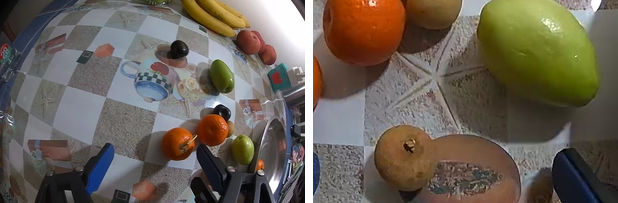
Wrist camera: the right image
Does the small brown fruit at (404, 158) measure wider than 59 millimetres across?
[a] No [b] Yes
[a] No
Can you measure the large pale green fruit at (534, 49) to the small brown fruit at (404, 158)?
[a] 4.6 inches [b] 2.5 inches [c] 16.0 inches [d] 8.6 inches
[b] 2.5 inches
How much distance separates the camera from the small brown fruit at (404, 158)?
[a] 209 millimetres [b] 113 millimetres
[b] 113 millimetres
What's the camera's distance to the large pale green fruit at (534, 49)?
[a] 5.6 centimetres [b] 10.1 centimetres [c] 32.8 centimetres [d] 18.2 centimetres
[b] 10.1 centimetres
